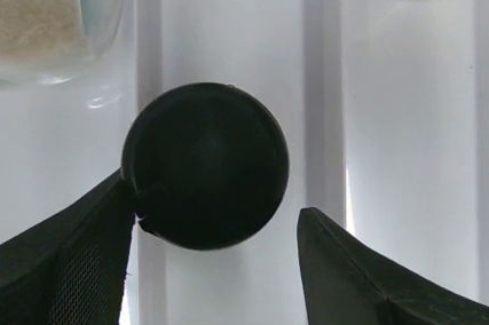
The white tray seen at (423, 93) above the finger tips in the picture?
yes

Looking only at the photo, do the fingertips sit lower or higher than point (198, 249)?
higher

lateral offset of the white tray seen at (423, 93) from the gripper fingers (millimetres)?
right: 93mm

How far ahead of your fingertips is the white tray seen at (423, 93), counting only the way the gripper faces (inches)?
3.4in

